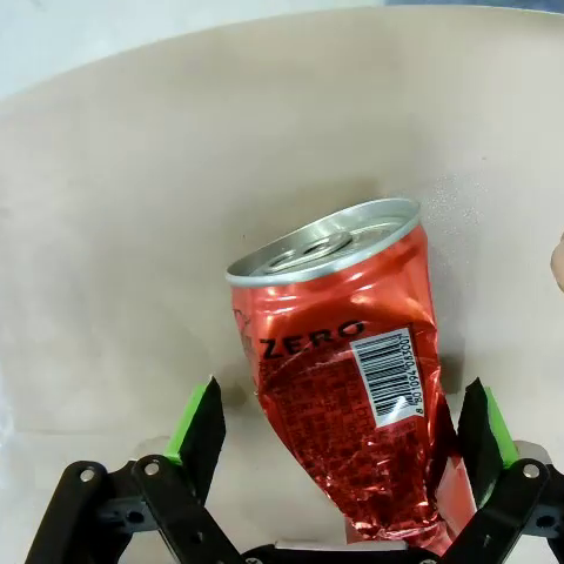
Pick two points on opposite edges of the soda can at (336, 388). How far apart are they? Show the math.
Actual size ≈ 4.4 cm
Opposite edges: (260, 402), (440, 371)
Apparent size = √((440 − 260)² + (402 − 371)²) = 183 px
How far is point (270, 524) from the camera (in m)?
0.173
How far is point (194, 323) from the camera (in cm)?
14.0
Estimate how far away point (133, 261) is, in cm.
13.2
